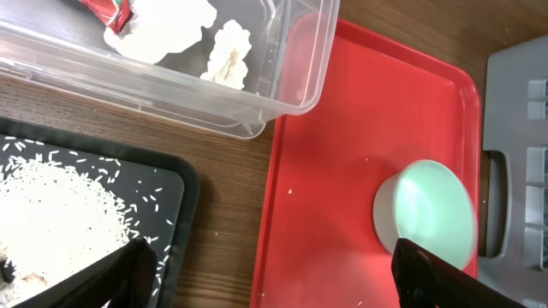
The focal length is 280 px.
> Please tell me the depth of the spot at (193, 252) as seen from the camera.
The spot at (193, 252) sits 9.9 inches from the camera.
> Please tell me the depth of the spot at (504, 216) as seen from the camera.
The spot at (504, 216) sits 14.3 inches from the camera.
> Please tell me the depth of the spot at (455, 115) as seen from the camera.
The spot at (455, 115) sits 15.2 inches from the camera.
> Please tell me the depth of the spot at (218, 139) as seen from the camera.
The spot at (218, 139) sits 10.6 inches from the camera.
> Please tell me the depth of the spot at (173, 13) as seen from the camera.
The spot at (173, 13) sits 9.1 inches from the camera.
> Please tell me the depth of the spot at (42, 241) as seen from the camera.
The spot at (42, 241) sits 8.3 inches from the camera.
